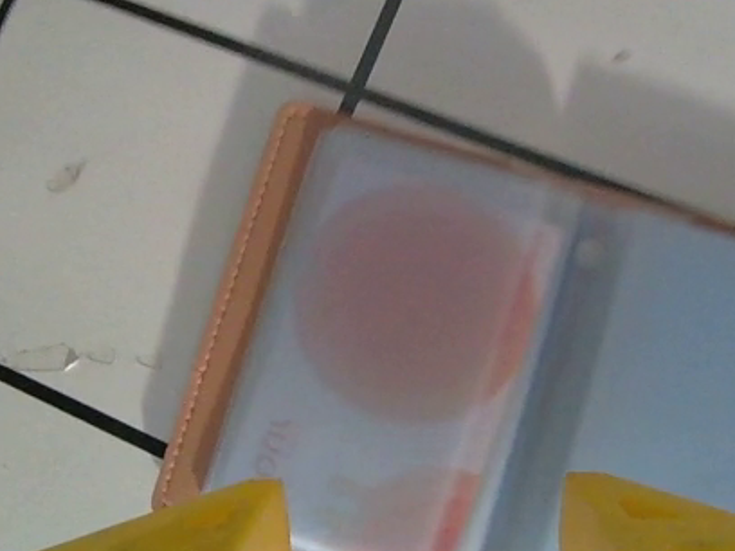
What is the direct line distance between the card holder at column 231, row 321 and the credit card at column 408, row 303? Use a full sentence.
The segment joining the card holder at column 231, row 321 and the credit card at column 408, row 303 has a length of 4.4 cm.
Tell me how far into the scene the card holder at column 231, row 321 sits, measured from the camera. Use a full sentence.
The card holder at column 231, row 321 lies at roughly 17.6 cm from the camera.
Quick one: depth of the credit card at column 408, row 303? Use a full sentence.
Along the camera's viewing axis, the credit card at column 408, row 303 is 16.3 cm out.
